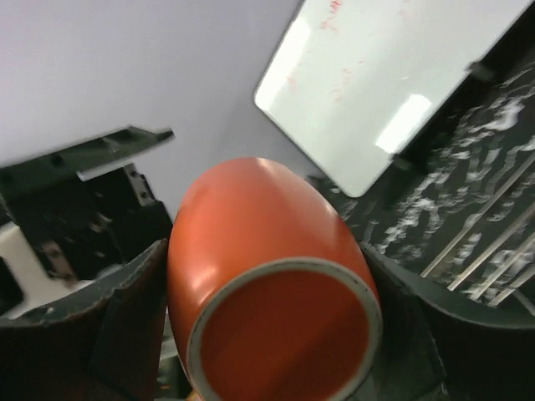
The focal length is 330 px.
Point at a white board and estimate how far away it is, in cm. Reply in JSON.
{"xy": [376, 83], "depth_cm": 48.2}
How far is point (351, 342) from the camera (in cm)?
9.7
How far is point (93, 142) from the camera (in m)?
0.231
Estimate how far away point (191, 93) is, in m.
0.625
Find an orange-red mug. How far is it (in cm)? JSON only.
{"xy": [267, 276], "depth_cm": 8.6}
